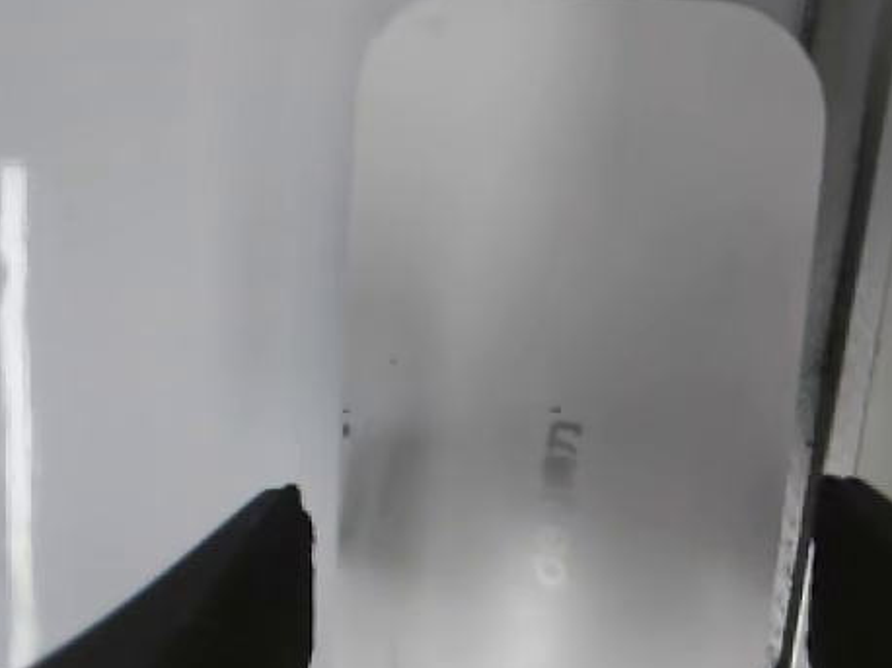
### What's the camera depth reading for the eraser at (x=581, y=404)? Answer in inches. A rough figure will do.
5 in

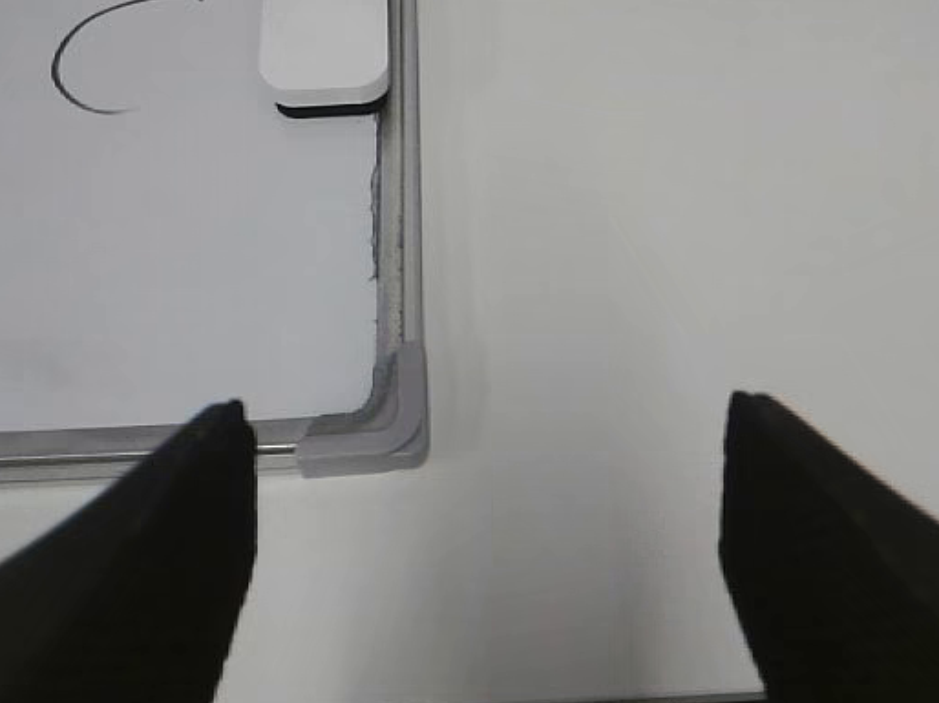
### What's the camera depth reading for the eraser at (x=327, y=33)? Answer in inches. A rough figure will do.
17 in

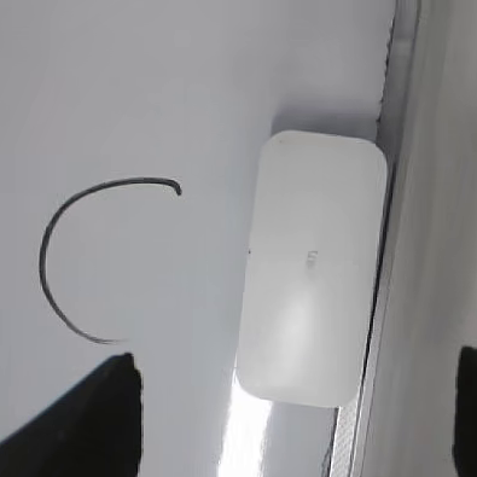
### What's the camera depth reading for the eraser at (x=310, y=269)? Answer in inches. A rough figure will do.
11 in

